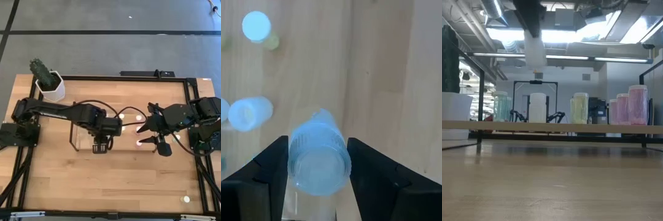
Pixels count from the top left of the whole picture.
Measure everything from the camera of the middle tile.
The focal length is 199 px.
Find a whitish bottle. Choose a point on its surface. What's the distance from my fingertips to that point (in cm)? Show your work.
Where the fingertips would meet: at (321, 146), depth ~ 11.0 cm
Whitish bottle: at (318, 160), depth ~ 9.5 cm
Forward = object depth - fingertip depth = 9.5 - 11.0 = -1.5 cm
Right of the fingertips ~ -0.2 cm
Down from the fingertips ~ 0.4 cm
Total distance = sqrt(forward**2 + right**2 + down**2) = sqrt((-1.5)**2 + (-0.2)**2 + 0.4**2) = 1.6 cm
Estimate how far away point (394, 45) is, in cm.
27.3
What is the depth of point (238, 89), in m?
0.252
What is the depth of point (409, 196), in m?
0.051
